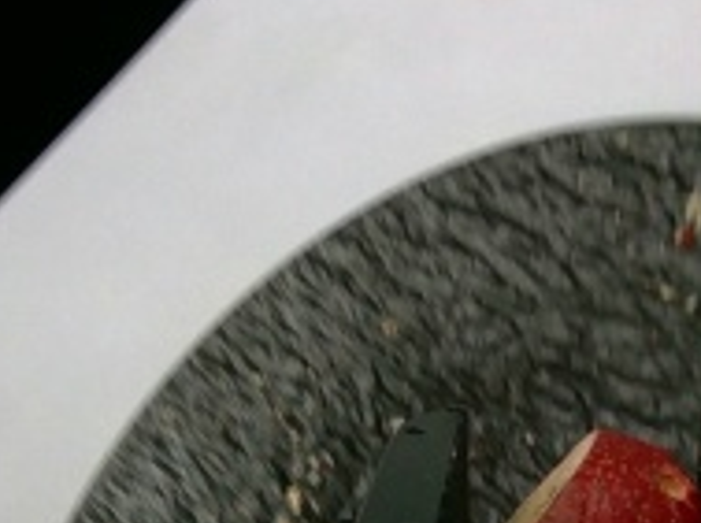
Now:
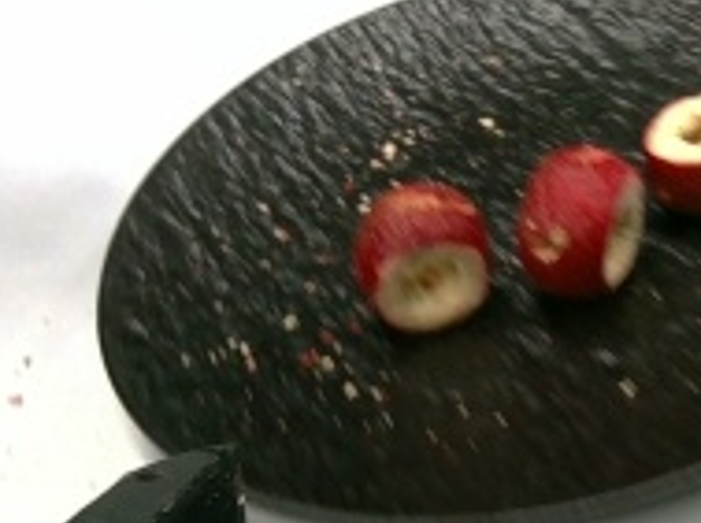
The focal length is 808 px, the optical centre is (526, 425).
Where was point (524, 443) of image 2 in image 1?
out of view
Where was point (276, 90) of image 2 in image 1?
[156, 456]
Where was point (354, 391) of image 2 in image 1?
out of view
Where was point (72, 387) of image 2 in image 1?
out of view
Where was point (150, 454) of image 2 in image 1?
out of view
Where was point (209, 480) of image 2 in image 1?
on the gripper
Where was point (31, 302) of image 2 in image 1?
out of view
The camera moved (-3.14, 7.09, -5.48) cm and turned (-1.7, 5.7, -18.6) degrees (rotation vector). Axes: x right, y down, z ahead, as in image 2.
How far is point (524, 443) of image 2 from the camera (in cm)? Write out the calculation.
Match in image 1: out of view, so can't triangulate
Depth ~ 15.1 cm
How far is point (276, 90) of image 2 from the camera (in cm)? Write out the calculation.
Match in image 1: (156, 456)
Lens distortion: small
Corrected for the turn = (156, 456) rotated by (1.7, -5.7, 18.6) degrees = (69, 294)
Disparity in x = 69 - 276 = -207 px
Pixels from centre = 69 - 526 = -457 px
Depth = (focal length * move right - pixels from centre * move ahead) / disparity = (808 * (-3.14) - (-457) * (-5.48)) / (-207) = (-2537.12 - 2504.36) / (-207) = -5041.48 / (-207) = 24.4 cm
